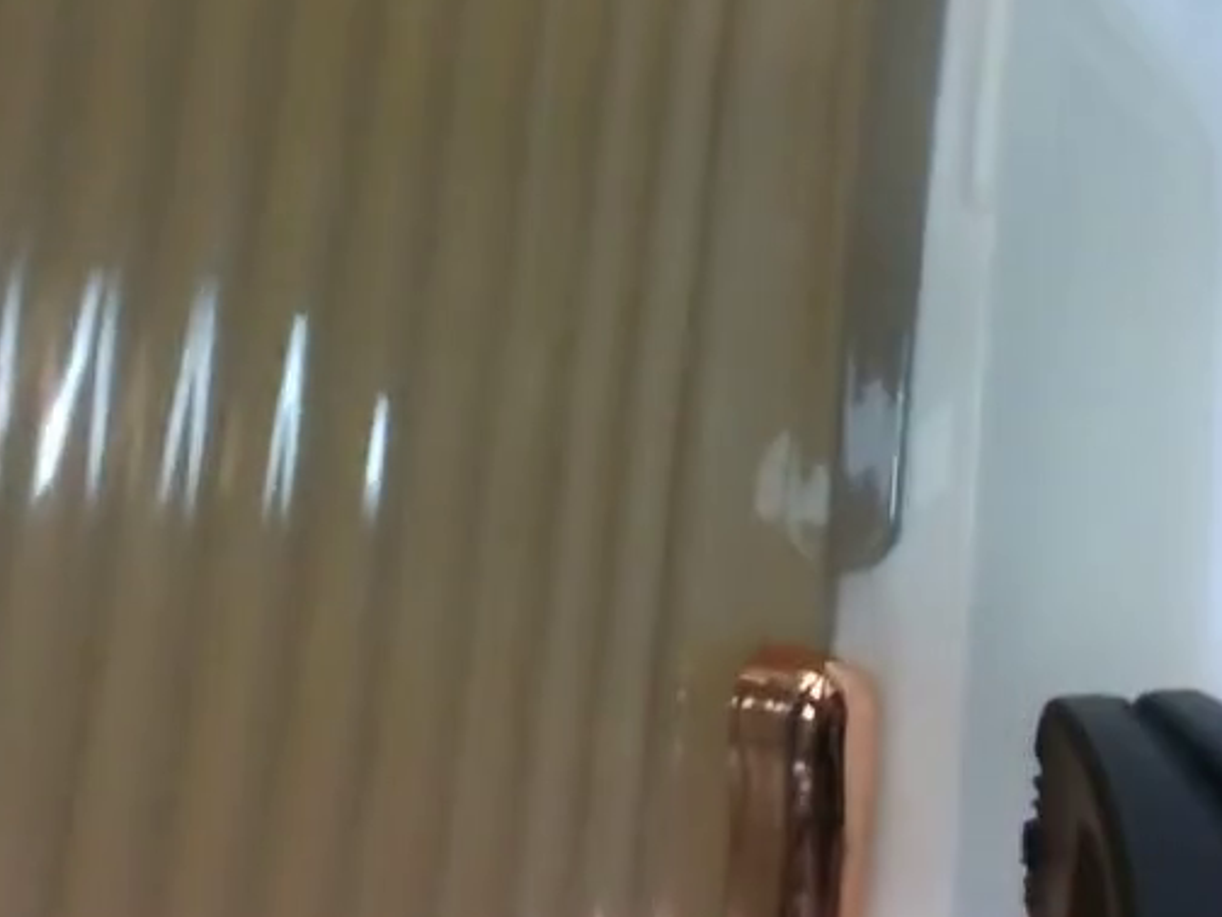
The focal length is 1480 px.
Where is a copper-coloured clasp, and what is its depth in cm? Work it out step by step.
Pixel: (796, 806)
Opposite edges: (729, 797), (845, 803)
Span in the image = √((845 - 729)² + (803 - 797)²) = 116 px
Actual span ≈ 1.3 cm
Distance = focal length · actual span / span in the image = 1480 · 1.3 / 116 = 16.6 cm
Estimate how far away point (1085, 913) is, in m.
0.111
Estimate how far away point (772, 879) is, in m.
0.162
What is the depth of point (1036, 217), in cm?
26.4
